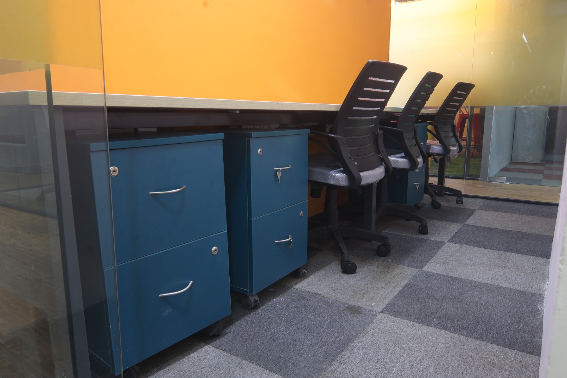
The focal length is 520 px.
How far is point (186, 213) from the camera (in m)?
1.47
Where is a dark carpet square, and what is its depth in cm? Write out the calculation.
Pixel: (472, 310)
Opposite edges: (397, 293), (543, 326)
Size in pixels = √((543 - 397)² + (326 - 293)²) = 150 px
Actual size ≈ 50.3 cm
Distance from the camera = focal length · actual size / size in pixels = 520 · 50.3 / 150 = 174.4 cm
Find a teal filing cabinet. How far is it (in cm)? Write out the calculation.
Pixel: (149, 242)
Opposite edges: (142, 359), (154, 133)
Size in pixels = √((154 - 142)² + (359 - 133)²) = 226 px
Actual size ≈ 60.4 cm
Distance from the camera = focal length · actual size / size in pixels = 520 · 60.4 / 226 = 139.0 cm
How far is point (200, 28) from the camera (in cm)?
216.2
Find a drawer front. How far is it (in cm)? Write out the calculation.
Pixel: (173, 310)
Opposite edges: (122, 340), (226, 247)
Size in pixels = √((226 - 122)² + (340 - 247)²) = 140 px
Actual size ≈ 38.7 cm
Distance from the camera = focal length · actual size / size in pixels = 520 · 38.7 / 140 = 143.7 cm
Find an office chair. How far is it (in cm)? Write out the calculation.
Pixel: (355, 155)
Opposite edges: (343, 271), (374, 60)
Size in pixels = √((374 - 343)² + (271 - 60)²) = 213 px
Actual size ≈ 82.3 cm
Distance from the camera = focal length · actual size / size in pixels = 520 · 82.3 / 213 = 200.9 cm
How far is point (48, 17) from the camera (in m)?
0.98
